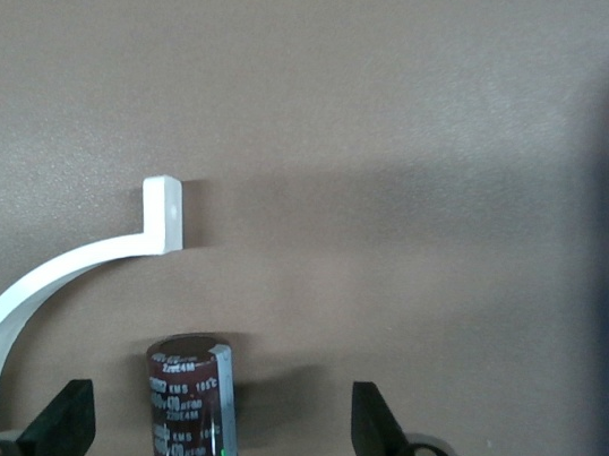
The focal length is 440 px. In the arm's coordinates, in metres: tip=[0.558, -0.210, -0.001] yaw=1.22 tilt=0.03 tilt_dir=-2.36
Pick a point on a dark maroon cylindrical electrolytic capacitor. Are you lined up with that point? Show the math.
Dark maroon cylindrical electrolytic capacitor: at (193, 411)
Spot straight below the gripper: (222, 406)
Error right in the picture ≈ -0.008 m
Error up in the picture ≈ 0.009 m
Picture right, in the arm's axes = (cos(yaw), sin(yaw)) = (cos(1.22), sin(1.22)) = (0.344, 0.939)
Picture up, in the arm's axes = (-sin(yaw), cos(yaw)) = (-0.939, 0.344)
Move = error right × picture right + error up × picture up = -0.008 × (0.344, 0.939) + 0.009 × (-0.939, 0.344) = (-0.011, -0.004) m
Goal = tip + move = (0.558, -0.210) + (-0.011, -0.004) = (0.547, -0.214) m
Distance to move = √((-0.011)² + (-0.004)²) = 0.012 m
Lined up (within 0.02 m)? 0.012 < 0.02, so yes
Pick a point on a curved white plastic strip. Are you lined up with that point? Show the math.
Curved white plastic strip: at (32, 295)
Spot straight below the gripper: (222, 406)
Error right in the picture ≈ -0.060 m
Error up in the picture ≈ 0.046 m
Picture right, in the arm's axes = (cos(yaw), sin(yaw)) = (cos(1.22), sin(1.22)) = (0.344, 0.939)
Picture up, in the arm's axes = (-sin(yaw), cos(yaw)) = (-0.939, 0.344)
Move = error right × picture right + error up × picture up = -0.060 × (0.344, 0.939) + 0.046 × (-0.939, 0.344) = (-0.064, -0.041) m
Goal = tip + move = (0.558, -0.210) + (-0.064, -0.041) = (0.494, -0.251) m
Distance to move = √((-0.064)² + (-0.041)²) = 0.076 m
Lined up (within 0.02 m)? 0.076 ≥ 0.02, so no
